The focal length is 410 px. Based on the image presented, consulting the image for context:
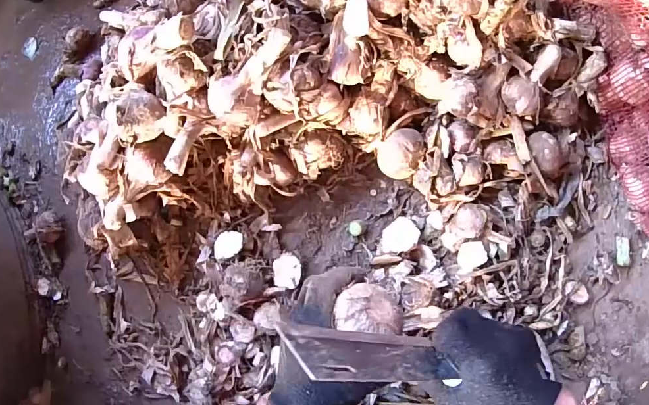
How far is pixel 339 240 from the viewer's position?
1.623ft

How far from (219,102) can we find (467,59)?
0.257 meters

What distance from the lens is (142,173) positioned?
17.13 inches

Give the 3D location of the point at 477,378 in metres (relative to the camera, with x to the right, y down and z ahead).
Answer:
(0.097, 0.112, 0.228)

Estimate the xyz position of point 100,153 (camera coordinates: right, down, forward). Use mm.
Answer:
(-250, -59, 400)

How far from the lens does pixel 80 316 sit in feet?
1.870

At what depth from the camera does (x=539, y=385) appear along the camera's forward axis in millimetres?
236

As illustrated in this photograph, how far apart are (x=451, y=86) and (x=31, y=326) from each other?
2.564 feet

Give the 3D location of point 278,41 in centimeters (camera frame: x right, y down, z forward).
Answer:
(-4.4, -14.9, 35.1)

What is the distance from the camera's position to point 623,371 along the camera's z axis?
0.407 metres

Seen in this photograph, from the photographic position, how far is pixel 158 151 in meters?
0.426

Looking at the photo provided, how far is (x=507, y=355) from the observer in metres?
0.231

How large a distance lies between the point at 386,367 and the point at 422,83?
328 mm

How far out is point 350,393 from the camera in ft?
0.874

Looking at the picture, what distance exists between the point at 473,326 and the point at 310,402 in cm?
12.9

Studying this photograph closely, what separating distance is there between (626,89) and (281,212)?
446mm

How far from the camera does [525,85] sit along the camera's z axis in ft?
1.264

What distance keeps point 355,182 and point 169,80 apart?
0.248 m
